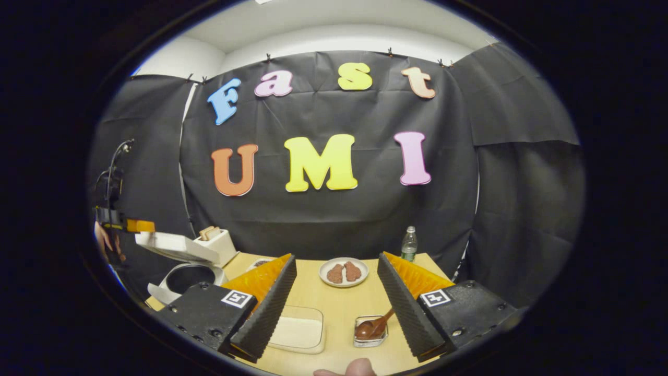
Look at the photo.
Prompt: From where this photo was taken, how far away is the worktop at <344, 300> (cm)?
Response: 45.6

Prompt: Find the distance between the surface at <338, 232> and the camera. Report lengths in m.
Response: 0.830

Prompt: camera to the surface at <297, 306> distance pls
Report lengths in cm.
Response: 42.5

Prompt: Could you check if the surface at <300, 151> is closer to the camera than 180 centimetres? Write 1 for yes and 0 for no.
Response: 1

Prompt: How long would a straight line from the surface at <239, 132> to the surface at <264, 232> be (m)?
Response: 0.657

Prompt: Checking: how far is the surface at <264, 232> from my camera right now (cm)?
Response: 83.8

